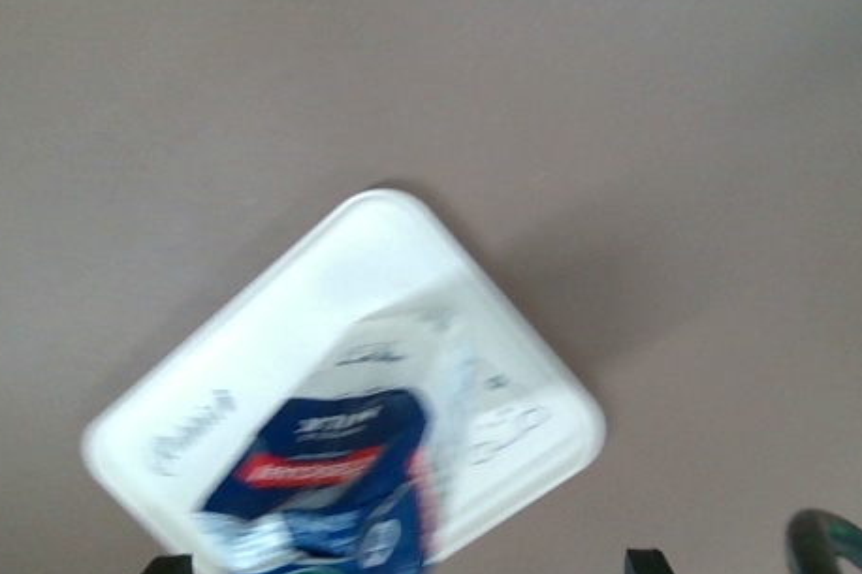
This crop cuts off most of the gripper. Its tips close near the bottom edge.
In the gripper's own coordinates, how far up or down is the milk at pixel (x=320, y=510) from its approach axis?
It's 2.8 cm down.

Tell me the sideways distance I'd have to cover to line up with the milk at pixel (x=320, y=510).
3.8 cm to the left, roughly.

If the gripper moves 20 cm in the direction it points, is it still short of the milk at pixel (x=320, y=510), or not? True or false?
False.

